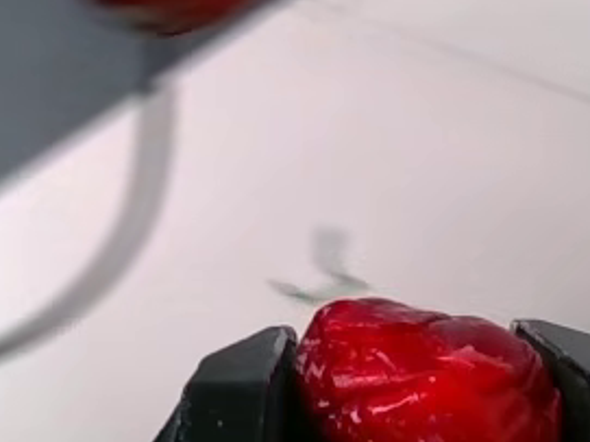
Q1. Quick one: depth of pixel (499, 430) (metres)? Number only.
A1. 0.072

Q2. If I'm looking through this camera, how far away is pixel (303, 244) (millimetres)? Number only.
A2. 425

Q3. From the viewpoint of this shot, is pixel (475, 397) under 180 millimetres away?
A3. yes

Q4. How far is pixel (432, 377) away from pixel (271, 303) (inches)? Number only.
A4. 12.8

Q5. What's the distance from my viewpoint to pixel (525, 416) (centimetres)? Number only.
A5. 7.4

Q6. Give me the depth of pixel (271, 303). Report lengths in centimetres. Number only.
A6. 39.8

